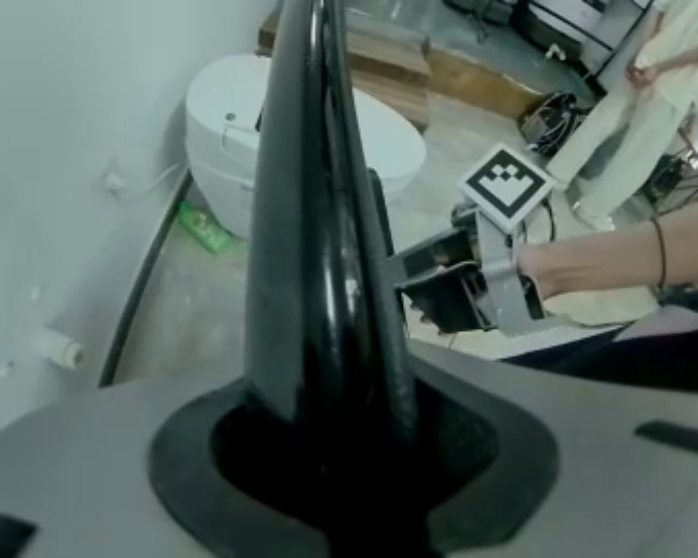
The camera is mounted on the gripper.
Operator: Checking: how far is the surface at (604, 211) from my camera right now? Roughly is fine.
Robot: About 148cm
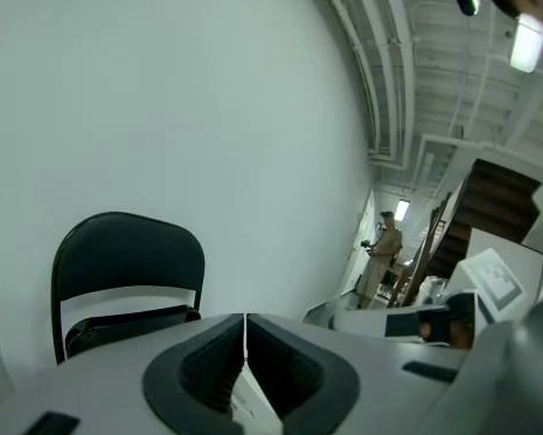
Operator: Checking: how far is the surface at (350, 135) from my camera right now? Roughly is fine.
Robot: About 158cm
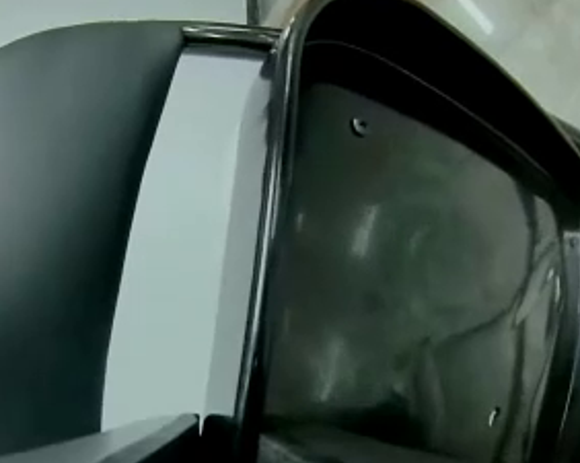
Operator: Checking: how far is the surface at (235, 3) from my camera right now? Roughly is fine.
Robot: About 192cm
